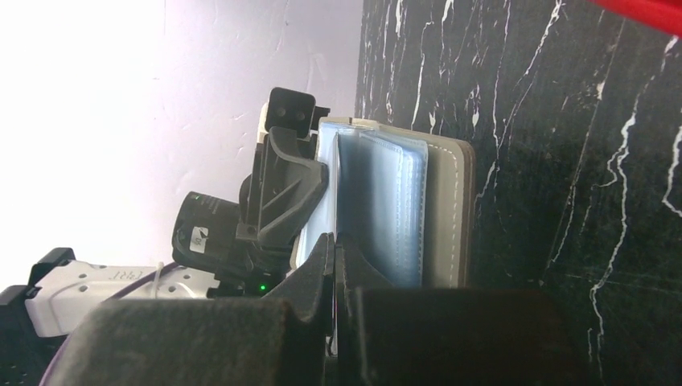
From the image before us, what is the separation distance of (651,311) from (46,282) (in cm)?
45.3

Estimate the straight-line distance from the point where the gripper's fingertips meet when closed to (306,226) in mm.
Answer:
72

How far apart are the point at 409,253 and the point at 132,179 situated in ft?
2.228

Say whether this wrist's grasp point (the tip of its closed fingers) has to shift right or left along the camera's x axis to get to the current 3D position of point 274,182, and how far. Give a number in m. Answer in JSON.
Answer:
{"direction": "left", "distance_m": 0.048}

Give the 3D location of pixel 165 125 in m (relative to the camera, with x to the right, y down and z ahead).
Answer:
(-0.318, -0.127, 0.624)

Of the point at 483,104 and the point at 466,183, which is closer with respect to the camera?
the point at 466,183

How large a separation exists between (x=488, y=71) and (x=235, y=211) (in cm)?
24.7

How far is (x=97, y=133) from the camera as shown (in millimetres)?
618

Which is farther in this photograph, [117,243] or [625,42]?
[117,243]

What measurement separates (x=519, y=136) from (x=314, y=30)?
0.544 m

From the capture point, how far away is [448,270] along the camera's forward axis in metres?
0.107

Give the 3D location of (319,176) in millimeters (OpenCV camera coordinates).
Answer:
(-12, -11, 186)

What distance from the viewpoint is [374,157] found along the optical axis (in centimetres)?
13.7

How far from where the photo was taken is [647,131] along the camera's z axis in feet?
0.255

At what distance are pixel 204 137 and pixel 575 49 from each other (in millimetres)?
627

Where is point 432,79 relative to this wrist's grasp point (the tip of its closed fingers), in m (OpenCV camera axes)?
(0.059, -0.093, 0.069)

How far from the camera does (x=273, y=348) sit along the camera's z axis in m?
0.031

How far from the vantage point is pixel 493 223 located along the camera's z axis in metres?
0.140

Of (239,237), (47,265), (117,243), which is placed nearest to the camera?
(239,237)

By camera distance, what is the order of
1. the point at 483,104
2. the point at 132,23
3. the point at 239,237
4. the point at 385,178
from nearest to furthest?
the point at 385,178
the point at 483,104
the point at 239,237
the point at 132,23

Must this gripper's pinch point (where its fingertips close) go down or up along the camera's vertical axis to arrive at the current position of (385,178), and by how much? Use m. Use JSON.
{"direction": "up", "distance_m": 0.026}

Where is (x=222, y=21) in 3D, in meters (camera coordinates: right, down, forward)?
(-0.199, -0.292, 0.576)

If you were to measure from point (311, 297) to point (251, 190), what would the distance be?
0.668 ft

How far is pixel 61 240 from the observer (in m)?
0.680

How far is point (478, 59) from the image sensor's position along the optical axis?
15.9 centimetres

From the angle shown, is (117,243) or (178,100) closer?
(178,100)

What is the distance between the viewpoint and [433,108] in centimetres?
21.4
